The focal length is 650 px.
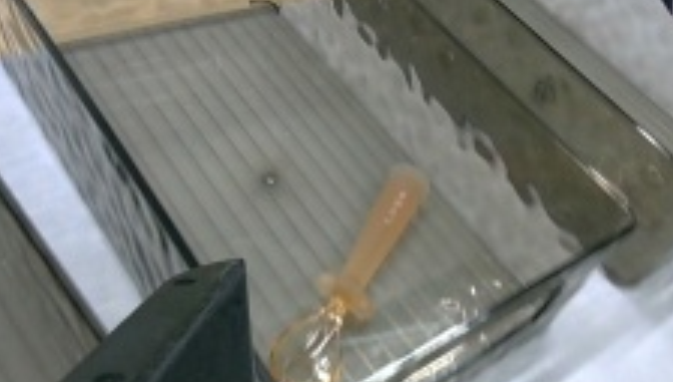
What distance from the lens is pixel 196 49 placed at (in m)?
0.369

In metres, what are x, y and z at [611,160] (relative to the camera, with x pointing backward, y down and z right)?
(-0.288, -0.014, 0.126)

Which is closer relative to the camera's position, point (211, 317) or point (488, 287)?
point (211, 317)

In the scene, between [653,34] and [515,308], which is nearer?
[515,308]

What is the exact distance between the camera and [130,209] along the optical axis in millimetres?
227

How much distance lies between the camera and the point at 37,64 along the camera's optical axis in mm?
266

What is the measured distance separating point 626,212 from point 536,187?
0.151ft

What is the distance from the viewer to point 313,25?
38.0cm

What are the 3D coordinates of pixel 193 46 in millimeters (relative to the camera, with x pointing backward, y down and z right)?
(-370, -76, -74)

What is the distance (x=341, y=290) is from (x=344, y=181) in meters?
0.068

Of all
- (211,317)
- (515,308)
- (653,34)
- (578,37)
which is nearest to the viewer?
(211,317)

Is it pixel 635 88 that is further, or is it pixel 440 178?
pixel 635 88

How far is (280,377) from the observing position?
9.46 inches

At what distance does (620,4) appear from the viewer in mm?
421

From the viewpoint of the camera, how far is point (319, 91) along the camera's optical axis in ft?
1.192

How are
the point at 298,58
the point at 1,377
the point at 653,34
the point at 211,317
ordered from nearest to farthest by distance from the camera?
the point at 211,317
the point at 1,377
the point at 298,58
the point at 653,34

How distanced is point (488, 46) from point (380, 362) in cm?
16.9

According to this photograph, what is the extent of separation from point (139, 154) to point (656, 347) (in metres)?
0.256

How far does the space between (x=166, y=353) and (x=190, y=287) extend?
0.73 inches

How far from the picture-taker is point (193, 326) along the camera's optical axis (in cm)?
8.0

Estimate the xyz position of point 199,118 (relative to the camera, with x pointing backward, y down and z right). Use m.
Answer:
(-0.333, -0.034, -0.065)

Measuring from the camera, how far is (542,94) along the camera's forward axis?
30.8 cm

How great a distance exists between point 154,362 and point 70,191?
0.238m
